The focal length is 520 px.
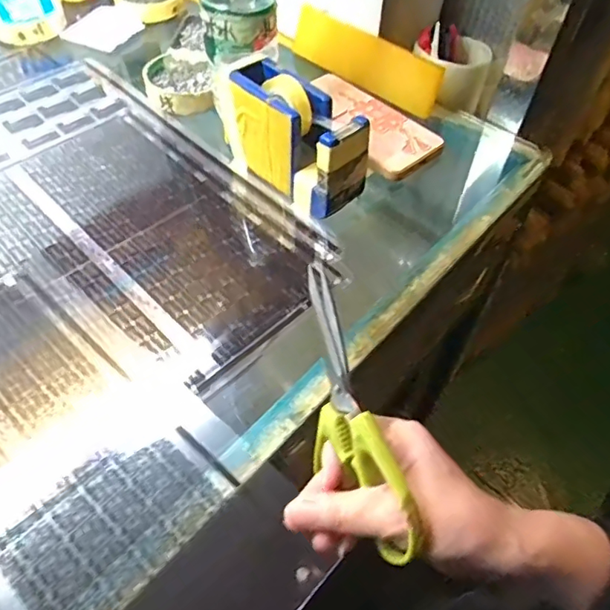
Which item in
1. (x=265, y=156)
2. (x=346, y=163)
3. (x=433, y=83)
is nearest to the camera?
(x=346, y=163)

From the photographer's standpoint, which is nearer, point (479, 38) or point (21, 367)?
point (21, 367)

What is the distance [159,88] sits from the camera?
53.7 centimetres

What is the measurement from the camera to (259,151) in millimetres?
454

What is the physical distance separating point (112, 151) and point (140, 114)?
60 millimetres

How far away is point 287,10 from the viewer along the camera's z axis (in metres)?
0.627

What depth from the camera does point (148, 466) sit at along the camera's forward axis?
308 millimetres

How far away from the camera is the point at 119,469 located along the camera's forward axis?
0.307m

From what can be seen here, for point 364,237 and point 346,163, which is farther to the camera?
point 364,237

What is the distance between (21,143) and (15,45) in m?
0.201

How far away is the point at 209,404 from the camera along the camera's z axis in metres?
0.335

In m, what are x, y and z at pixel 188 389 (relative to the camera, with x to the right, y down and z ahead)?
(-0.076, 0.055, 0.339)

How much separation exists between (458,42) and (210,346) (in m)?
0.444

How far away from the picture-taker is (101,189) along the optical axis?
0.457 m

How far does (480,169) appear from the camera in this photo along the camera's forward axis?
58.3cm

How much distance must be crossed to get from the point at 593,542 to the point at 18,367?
368mm

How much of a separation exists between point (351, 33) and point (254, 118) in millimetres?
203

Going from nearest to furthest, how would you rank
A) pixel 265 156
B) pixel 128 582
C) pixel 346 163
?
1. pixel 128 582
2. pixel 346 163
3. pixel 265 156

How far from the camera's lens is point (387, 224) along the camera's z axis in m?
0.684

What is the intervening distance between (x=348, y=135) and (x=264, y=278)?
12.2 cm

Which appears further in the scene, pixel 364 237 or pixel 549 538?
pixel 364 237

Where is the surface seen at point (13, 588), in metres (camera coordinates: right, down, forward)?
(-0.152, 0.148, 0.271)

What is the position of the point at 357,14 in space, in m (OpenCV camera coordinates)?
(0.055, -0.305, 0.555)
